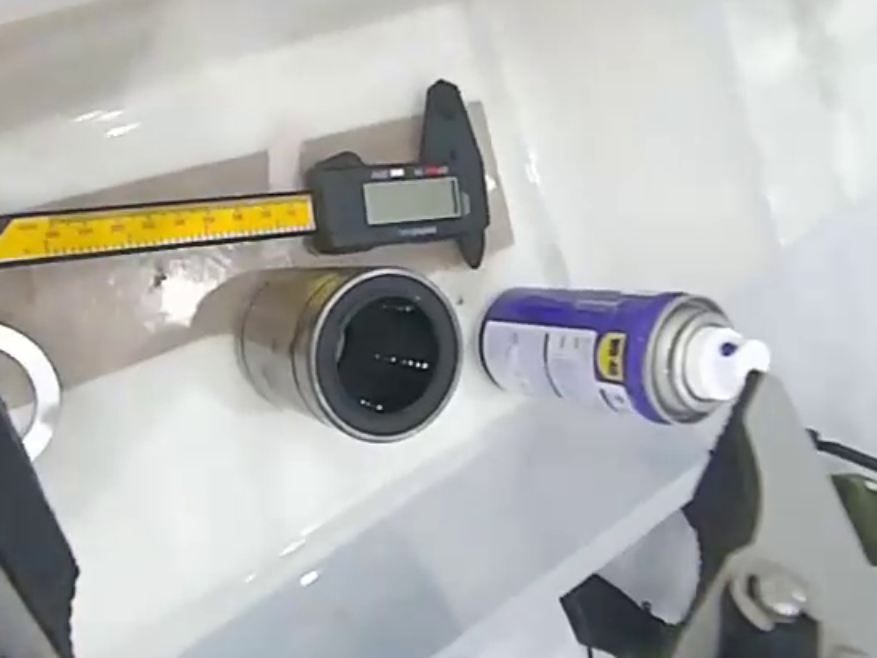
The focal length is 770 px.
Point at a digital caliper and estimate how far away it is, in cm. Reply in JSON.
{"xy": [136, 224], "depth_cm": 24.8}
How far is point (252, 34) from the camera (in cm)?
27.0
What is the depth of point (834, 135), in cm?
43.1
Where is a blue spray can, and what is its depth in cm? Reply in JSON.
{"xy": [592, 353], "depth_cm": 25.9}
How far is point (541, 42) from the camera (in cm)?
31.4
